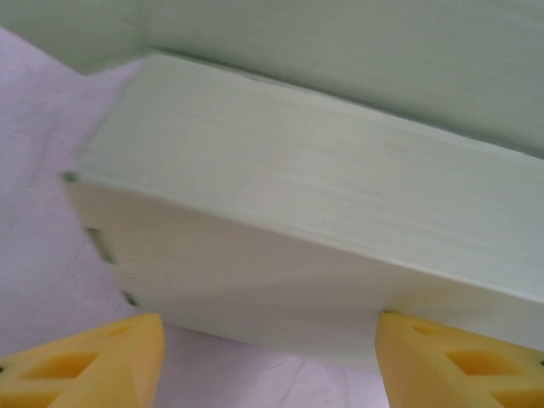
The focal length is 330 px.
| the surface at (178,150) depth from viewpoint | 7 cm. |
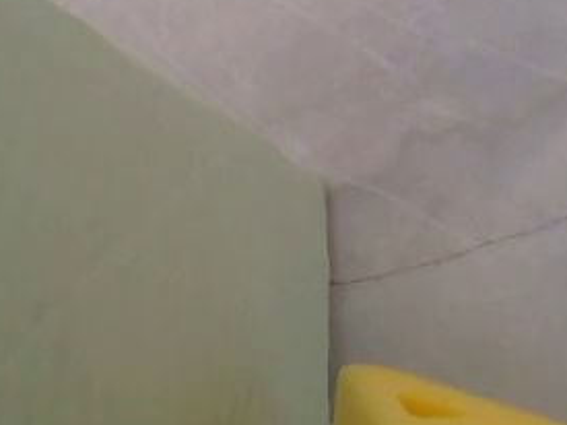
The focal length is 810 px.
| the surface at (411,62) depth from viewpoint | 13 cm. |
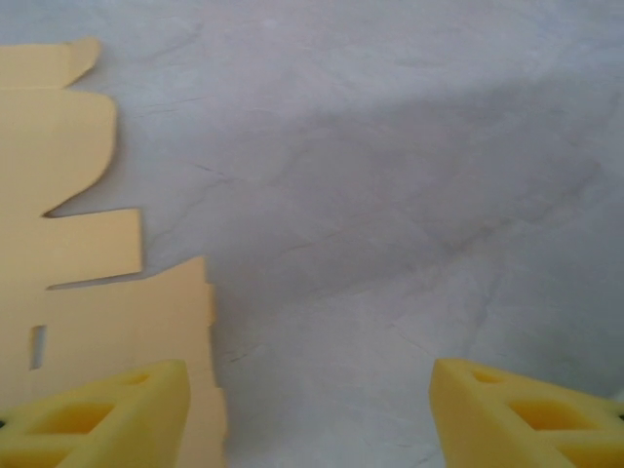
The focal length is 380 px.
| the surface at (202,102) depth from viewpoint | 26 cm. |
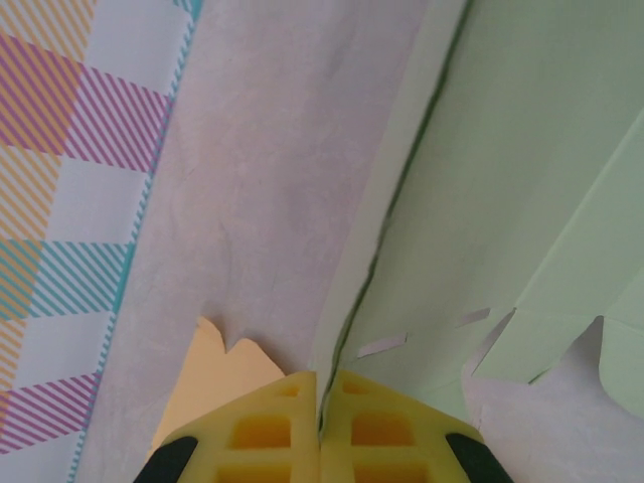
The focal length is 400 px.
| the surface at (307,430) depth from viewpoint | 6 cm. |
